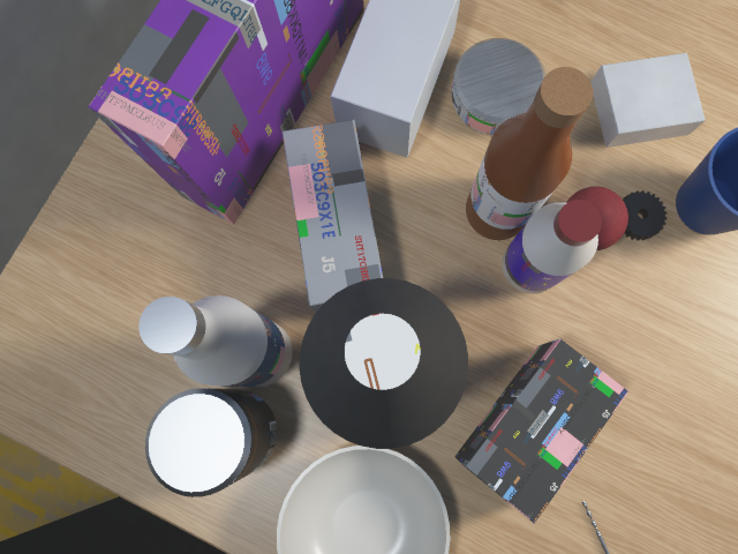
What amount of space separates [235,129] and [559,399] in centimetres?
32.3

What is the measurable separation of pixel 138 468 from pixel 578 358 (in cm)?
37.9

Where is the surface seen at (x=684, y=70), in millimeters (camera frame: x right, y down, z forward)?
(290, -190, 561)

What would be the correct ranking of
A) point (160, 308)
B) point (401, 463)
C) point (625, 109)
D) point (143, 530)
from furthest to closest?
point (143, 530) > point (625, 109) > point (401, 463) > point (160, 308)

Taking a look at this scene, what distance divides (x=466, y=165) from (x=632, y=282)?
0.613ft

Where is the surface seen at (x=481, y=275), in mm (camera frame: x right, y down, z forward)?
(103, -2, 566)

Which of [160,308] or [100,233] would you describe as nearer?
[160,308]

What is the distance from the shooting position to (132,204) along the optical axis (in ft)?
1.933

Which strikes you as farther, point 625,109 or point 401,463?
point 625,109

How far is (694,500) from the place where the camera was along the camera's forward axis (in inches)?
20.63

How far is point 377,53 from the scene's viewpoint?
0.524 meters

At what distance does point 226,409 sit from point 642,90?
0.452 metres

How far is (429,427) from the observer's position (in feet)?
1.018

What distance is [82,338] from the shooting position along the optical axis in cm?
56.8

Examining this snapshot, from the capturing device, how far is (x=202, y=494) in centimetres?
43.6

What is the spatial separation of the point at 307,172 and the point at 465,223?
0.518 ft

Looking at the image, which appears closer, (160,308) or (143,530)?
(160,308)

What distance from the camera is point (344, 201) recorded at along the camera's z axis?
1.656 feet

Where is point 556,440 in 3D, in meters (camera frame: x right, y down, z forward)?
(0.141, 0.123, 0.464)

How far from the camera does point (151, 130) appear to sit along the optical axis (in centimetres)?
40.2

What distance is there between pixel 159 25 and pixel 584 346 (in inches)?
16.62

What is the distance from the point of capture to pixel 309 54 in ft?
1.794

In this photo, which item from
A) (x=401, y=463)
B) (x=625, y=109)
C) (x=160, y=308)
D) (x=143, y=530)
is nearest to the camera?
(x=160, y=308)
